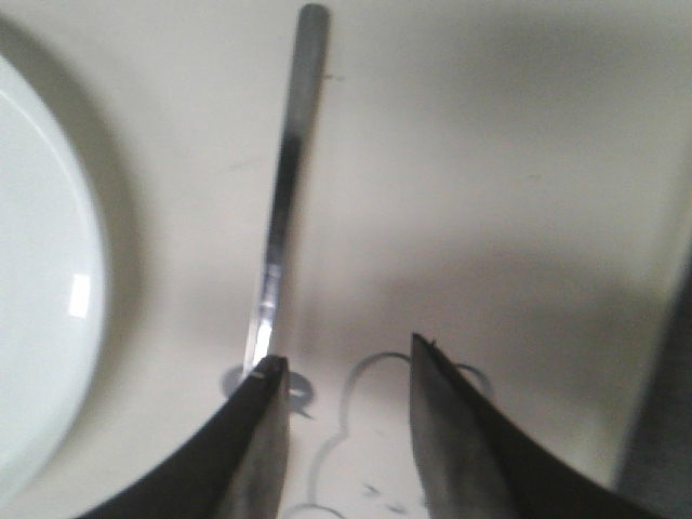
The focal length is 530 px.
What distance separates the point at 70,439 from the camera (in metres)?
0.185

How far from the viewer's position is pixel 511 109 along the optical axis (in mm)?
164

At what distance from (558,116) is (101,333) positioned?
6.26 inches

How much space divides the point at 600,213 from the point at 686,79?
46mm

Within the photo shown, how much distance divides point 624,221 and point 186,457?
0.146m

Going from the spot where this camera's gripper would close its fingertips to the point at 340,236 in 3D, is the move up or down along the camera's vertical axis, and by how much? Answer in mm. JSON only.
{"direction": "up", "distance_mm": 35}

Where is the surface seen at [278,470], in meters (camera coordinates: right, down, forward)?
(-0.012, 0.040, 0.097)

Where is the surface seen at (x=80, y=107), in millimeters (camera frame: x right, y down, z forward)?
(-84, -45, 173)

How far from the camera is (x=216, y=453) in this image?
7.6 centimetres

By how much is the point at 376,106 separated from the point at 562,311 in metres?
0.087

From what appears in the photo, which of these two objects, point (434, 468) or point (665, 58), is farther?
point (665, 58)

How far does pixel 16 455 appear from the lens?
17.6cm

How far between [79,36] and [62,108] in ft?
0.077

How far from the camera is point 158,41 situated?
6.68 inches

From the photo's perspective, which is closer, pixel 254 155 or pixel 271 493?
pixel 271 493

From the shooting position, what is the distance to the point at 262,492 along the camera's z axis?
8.3 centimetres

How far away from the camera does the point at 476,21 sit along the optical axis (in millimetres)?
162

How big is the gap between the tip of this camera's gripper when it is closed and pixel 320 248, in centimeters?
6.5

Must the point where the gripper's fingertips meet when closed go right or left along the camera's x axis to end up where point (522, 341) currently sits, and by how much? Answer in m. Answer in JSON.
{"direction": "right", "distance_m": 0.055}

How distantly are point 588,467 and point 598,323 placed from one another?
4.7 cm

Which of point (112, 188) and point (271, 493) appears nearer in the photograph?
point (271, 493)

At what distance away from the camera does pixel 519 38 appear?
162 millimetres

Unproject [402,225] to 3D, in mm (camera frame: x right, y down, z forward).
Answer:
(19, -7, 170)

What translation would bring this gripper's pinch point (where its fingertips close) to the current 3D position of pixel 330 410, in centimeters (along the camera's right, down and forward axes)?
(-0.7, 2.2, 6.1)

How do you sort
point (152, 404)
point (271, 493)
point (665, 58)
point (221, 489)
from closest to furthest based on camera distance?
point (221, 489)
point (271, 493)
point (665, 58)
point (152, 404)

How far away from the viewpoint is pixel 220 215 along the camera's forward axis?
0.174 m

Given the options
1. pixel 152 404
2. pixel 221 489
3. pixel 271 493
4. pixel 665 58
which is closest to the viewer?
pixel 221 489
